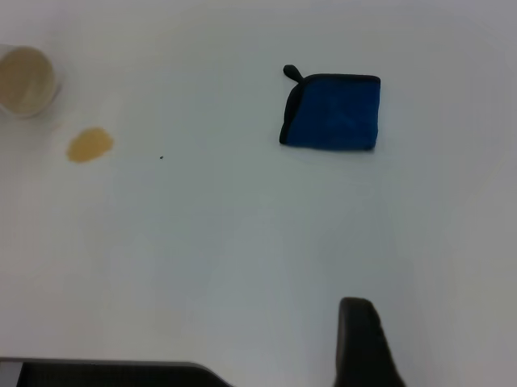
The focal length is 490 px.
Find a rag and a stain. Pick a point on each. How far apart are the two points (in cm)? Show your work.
Rag: pixel (333, 113), depth: about 59.5 cm
Stain: pixel (90, 145), depth: about 61.7 cm
Difference across the image: about 30.3 cm
Depth difference = 61.7 - 59.5 = 2.2 cm
Straight-line distance = sqrt(difference across the image^2 + depth difference^2) = sqrt(30.3^2 + 2.2^2) = 30.4 cm
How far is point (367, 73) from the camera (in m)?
0.65
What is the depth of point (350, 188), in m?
0.56
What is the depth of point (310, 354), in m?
0.46
